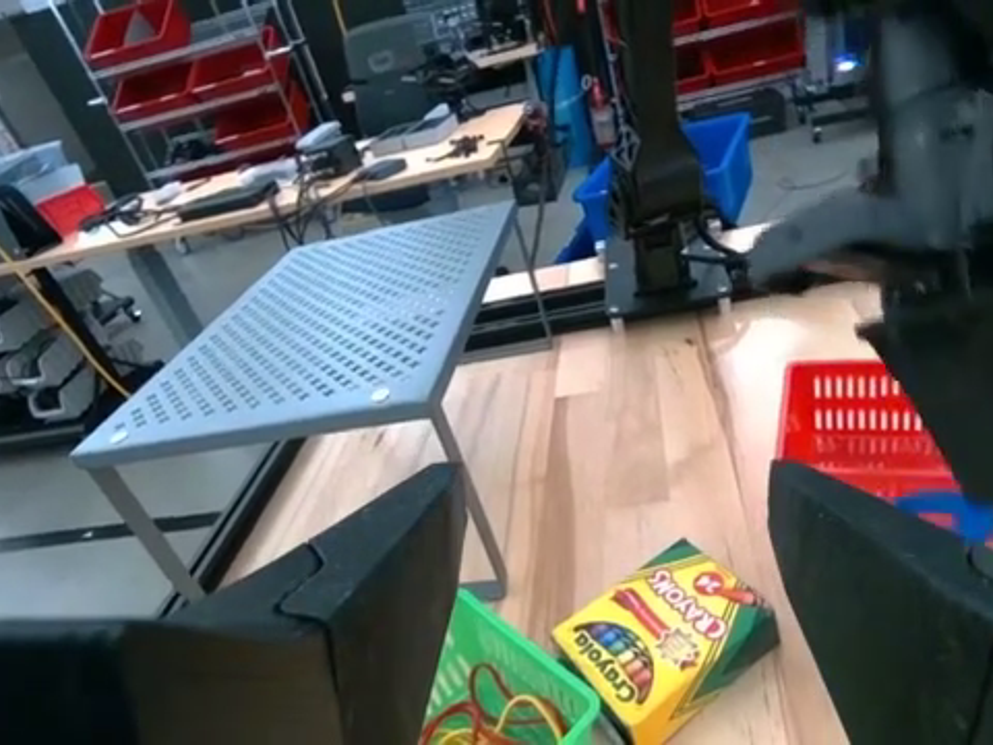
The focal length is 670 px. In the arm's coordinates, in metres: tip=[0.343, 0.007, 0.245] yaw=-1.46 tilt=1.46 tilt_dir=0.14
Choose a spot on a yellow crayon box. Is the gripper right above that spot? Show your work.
Yellow crayon box: at (663, 642)
Where the gripper would land: below the image
Offset right in the image ≈ -0.014 m
Offset up in the image ≈ 0.154 m
Image right, in the arm's axes = (cos(yaw), sin(yaw)) = (cos(-1.46), sin(-1.46)) = (0.111, -0.994)
Image up, in the arm's axes = (-sin(yaw), cos(yaw)) = (0.994, 0.111)
Move = offset right * image right + offset up * image up = -0.014 * (0.111, -0.994) + 0.154 * (0.994, 0.111) = (0.152, 0.031) m
New position = tip + move = (0.343, 0.007) + (0.152, 0.031) = (0.495, 0.038) m
Length of the move = sqrt(0.152^2 + 0.031^2) = 0.155 m
Lined up (within 0.02 m)? 0.155 >= 0.02, so no
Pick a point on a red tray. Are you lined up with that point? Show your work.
Red tray: at (851, 425)
Where the gripper would land: below the image
Offset right in the image ≈ 0.138 m
Offset up in the image ≈ 0.306 m
Image right, in the arm's axes = (cos(yaw), sin(yaw)) = (cos(-1.46), sin(-1.46)) = (0.111, -0.994)
Image up, in the arm's axes = (-sin(yaw), cos(yaw)) = (0.994, 0.111)
Move = offset right * image right + offset up * image up = 0.138 * (0.111, -0.994) + 0.306 * (0.994, 0.111) = (0.319, -0.103) m
New position = tip + move = (0.343, 0.007) + (0.319, -0.103) = (0.662, -0.096) m
Length of the move = sqrt(0.319^2 + (-0.103)^2) = 0.335 m
Lined up (within 0.02 m)? 0.335 >= 0.02, so no
